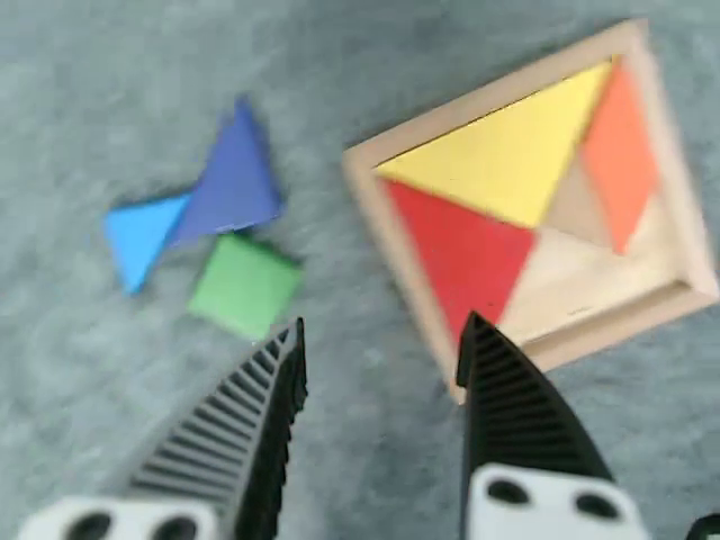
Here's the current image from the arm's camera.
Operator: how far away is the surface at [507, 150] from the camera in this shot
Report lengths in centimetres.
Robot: 18.9
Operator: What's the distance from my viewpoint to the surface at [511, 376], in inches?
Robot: 4.0
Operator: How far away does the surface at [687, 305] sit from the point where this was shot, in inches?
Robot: 8.2
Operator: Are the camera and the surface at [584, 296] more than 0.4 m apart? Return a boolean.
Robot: False
